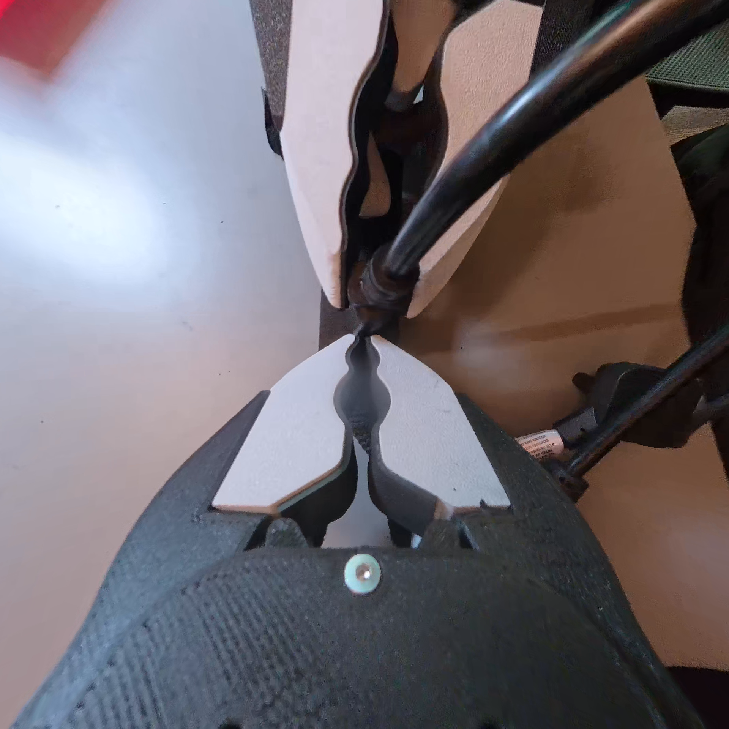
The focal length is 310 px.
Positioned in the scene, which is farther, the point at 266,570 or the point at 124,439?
the point at 124,439

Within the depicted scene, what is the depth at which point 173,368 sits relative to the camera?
0.167 metres

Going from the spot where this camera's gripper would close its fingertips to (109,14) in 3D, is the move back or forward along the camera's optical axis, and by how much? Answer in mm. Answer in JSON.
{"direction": "forward", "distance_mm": 52}

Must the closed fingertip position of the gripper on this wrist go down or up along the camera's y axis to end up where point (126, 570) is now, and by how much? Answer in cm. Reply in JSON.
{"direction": "down", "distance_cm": 4.5}

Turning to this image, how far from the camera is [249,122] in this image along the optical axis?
0.622 ft

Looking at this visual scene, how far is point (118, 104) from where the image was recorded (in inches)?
7.41

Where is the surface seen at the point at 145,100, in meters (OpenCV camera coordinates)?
(-0.136, -0.164, 0.189)

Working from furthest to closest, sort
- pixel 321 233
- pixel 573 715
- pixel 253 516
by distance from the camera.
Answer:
1. pixel 321 233
2. pixel 253 516
3. pixel 573 715

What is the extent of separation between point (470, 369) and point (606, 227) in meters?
0.124

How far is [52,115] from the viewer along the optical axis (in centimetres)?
18.6

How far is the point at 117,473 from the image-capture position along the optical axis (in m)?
0.159

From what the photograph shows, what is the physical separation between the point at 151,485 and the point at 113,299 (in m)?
0.105

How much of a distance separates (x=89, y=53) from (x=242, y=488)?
29.5 cm

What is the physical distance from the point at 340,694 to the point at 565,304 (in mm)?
201

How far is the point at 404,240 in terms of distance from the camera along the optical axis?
0.253ft

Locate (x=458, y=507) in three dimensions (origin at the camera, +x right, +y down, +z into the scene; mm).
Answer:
(20, 30, 64)

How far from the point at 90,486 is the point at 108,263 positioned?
122 mm

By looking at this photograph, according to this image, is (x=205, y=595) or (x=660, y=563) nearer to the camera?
(x=205, y=595)

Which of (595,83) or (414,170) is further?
(414,170)

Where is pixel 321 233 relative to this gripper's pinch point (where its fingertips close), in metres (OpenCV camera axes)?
(-0.014, -0.033, -0.047)

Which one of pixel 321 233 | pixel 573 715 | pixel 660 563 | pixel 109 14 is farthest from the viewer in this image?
pixel 109 14

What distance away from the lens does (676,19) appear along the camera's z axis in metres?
0.037

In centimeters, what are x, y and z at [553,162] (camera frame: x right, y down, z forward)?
(11.9, -12.7, 19.2)

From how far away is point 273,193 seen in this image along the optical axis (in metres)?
0.184

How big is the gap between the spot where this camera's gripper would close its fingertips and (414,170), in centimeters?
10.5

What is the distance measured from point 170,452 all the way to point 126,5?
0.940ft

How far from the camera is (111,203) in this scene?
17.9 cm
